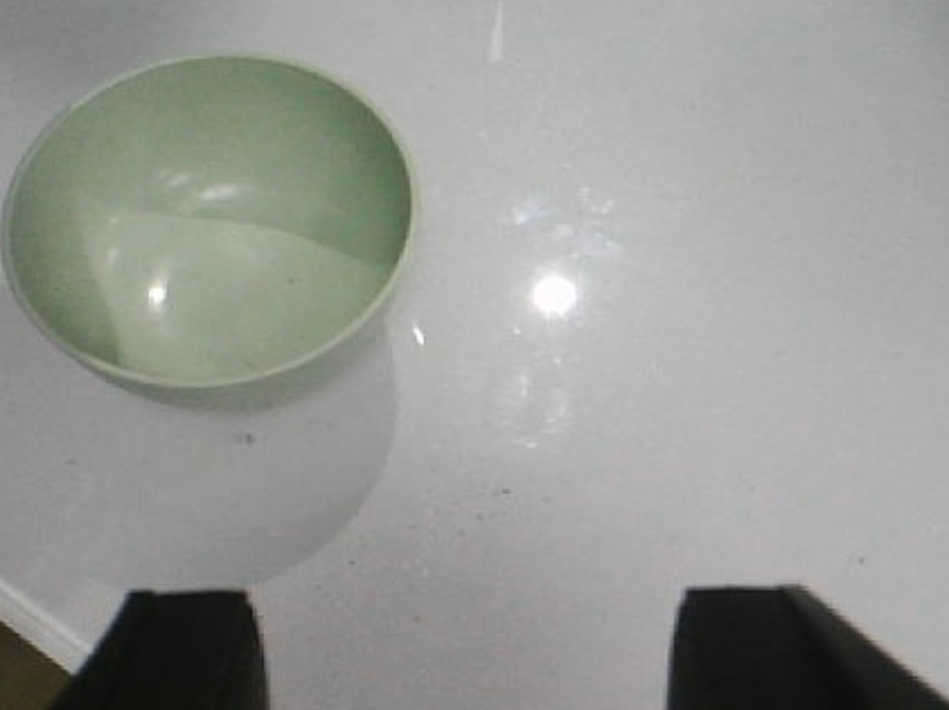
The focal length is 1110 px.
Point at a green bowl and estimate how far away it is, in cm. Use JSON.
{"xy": [210, 217], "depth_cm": 41.9}
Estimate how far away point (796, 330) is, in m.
0.412
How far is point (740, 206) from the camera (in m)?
0.439
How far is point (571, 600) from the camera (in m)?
0.362
